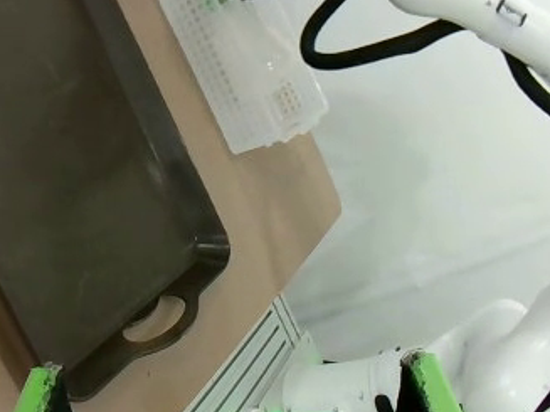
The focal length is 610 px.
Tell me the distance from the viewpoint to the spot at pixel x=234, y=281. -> 0.68 m
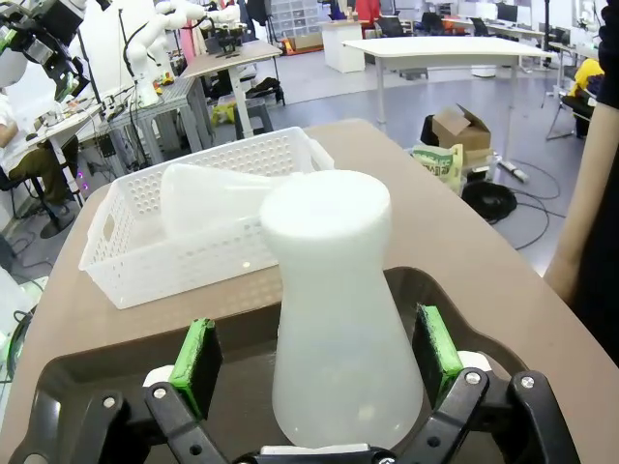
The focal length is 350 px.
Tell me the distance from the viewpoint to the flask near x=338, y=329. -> 0.14 m
